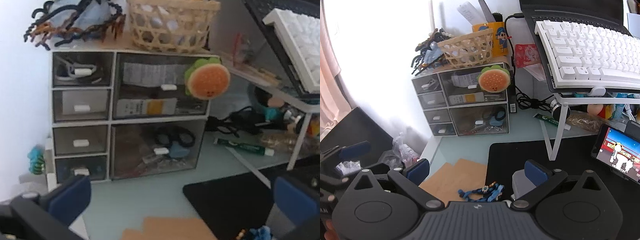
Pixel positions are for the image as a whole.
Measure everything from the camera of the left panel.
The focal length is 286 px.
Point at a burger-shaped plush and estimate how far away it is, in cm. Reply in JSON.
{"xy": [208, 81], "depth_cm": 36.7}
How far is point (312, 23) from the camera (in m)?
0.403
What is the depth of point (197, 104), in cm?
41.5
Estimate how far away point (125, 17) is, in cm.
42.8
